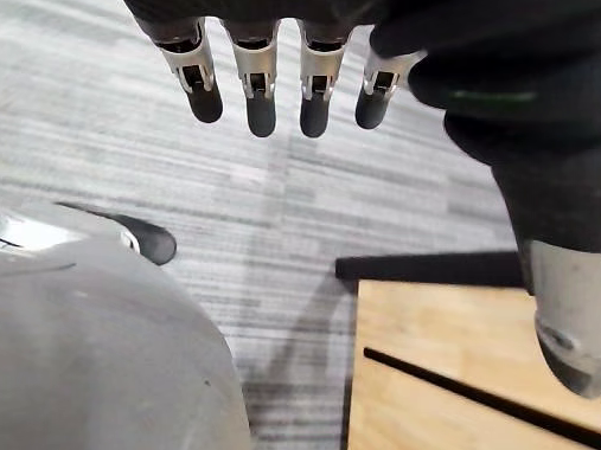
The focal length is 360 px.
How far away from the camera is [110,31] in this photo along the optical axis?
0.604 metres

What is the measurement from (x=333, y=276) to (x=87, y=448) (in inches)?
24.01

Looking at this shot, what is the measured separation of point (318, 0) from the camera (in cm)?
6.7

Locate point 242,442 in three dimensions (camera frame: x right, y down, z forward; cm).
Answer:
(-2.6, 9.8, 16.4)

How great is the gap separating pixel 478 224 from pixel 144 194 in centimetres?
76.3

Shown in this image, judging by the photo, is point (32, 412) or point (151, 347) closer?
point (32, 412)

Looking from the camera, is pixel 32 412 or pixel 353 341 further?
pixel 353 341

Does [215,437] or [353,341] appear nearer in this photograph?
[215,437]

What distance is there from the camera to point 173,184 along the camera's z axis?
0.605 metres

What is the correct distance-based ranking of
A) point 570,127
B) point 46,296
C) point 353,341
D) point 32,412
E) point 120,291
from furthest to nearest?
1. point 353,341
2. point 120,291
3. point 46,296
4. point 32,412
5. point 570,127

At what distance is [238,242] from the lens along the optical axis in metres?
0.638

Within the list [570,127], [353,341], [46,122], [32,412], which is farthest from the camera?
[353,341]

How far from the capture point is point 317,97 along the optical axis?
0.507 ft

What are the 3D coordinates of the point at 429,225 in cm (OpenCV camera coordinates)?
(29.4, 0.1, 82.0)

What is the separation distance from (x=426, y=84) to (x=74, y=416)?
0.450 feet

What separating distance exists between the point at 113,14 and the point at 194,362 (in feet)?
2.203

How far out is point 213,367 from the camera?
7.05 inches

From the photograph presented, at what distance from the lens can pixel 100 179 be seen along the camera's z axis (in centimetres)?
56.4

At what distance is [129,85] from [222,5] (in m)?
0.626

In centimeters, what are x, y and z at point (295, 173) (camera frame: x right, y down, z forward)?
(-0.9, -10.2, 70.1)

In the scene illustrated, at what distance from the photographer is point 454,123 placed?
68mm

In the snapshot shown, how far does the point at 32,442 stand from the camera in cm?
10.3

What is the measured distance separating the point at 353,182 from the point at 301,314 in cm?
28.9
